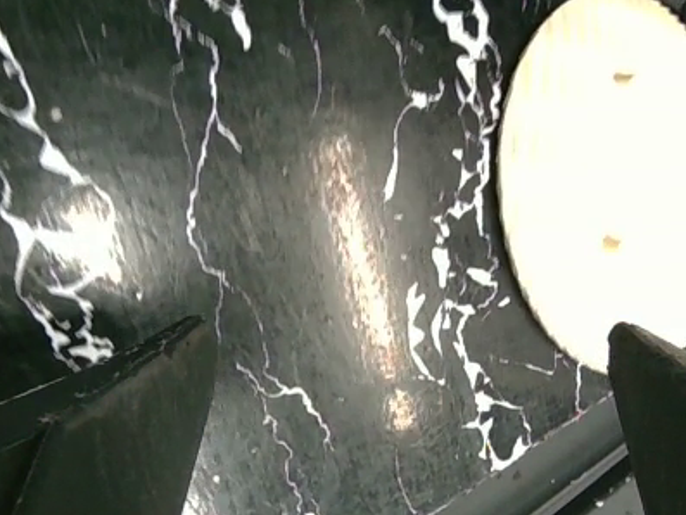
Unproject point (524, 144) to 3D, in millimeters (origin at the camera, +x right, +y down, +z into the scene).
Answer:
(73, -46, 265)

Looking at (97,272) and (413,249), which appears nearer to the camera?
(97,272)

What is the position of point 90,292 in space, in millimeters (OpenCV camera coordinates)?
(-66, 9, 188)

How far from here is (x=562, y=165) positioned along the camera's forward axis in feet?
0.904

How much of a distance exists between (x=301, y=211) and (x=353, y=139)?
1.25 inches

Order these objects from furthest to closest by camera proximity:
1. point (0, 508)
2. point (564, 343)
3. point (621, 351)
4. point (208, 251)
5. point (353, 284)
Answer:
point (564, 343) → point (353, 284) → point (208, 251) → point (621, 351) → point (0, 508)

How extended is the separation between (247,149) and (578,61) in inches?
6.11

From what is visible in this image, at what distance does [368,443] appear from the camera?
0.764 feet

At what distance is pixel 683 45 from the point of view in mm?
310

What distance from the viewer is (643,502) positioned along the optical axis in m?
0.121

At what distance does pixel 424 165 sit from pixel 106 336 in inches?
4.74

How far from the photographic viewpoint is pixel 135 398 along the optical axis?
10.9cm

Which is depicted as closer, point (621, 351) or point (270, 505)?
point (621, 351)

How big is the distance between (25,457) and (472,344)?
7.74 inches

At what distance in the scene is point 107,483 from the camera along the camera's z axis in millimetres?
100

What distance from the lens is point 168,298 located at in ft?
0.651

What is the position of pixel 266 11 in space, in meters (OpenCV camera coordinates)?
(-0.023, -0.076, 0.212)

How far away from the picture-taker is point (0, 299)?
17.7 centimetres

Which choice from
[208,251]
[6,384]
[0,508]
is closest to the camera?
[0,508]

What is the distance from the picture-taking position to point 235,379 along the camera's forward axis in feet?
0.684

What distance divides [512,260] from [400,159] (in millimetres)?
65

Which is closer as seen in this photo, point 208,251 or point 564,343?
point 208,251

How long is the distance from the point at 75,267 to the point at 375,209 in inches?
3.78
